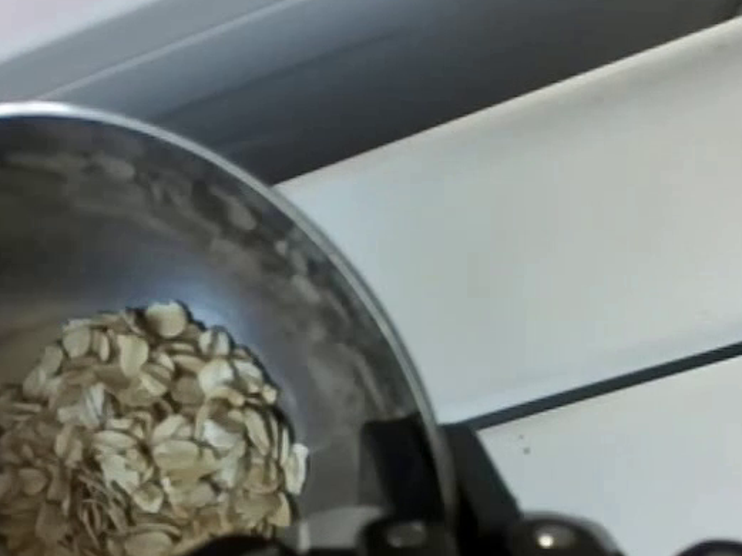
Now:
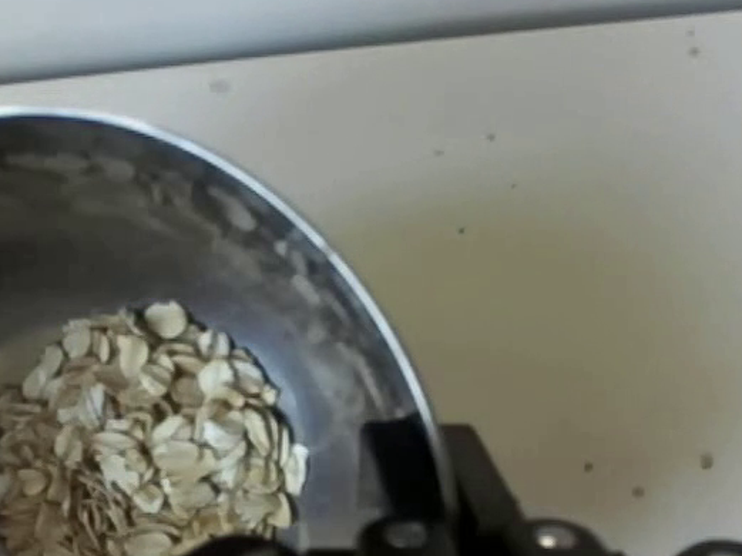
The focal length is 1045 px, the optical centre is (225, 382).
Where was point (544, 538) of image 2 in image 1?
on the gripper
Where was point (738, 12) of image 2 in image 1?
[544, 412]
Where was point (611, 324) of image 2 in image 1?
out of view
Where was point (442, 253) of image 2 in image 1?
out of view
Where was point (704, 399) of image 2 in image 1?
out of view
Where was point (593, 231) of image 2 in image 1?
out of view
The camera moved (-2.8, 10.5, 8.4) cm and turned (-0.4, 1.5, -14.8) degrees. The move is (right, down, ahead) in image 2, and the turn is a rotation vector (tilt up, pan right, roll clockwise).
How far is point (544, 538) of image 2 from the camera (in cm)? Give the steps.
Match in image 1: it moves with the camera, so can't triangulate
Depth ≈ 12.8 cm
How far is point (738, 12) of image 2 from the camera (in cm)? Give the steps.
Match in image 1: (544, 412)
Lens distortion: small
With the camera's turn undone = (544, 412) rotated by (0.4, -1.5, 14.8) degrees = (497, 481)
Disparity in y = 481 - 12 = 469 px
Pixels from centre = 481 - 382 = 99 px
Depth = (focal length × move down - pixels from centre × move ahead) / disparity = (1045 × 10.5 - 99 × 8.4) / 469 = (10972.5 - 831.6) / 469 = 10140.9 / 469 = 21.6 cm
